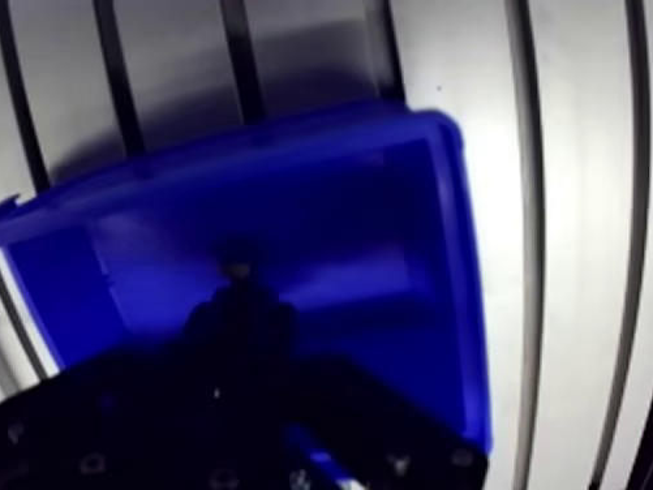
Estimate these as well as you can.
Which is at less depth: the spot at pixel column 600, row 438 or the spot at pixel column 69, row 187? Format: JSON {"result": "spot at pixel column 69, row 187"}
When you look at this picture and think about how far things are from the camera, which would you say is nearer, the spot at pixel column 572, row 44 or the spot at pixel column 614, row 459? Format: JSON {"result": "spot at pixel column 572, row 44"}
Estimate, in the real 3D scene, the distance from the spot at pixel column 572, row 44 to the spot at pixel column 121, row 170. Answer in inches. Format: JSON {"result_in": 6.6}
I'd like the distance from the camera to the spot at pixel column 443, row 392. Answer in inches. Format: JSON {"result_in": 6.4}
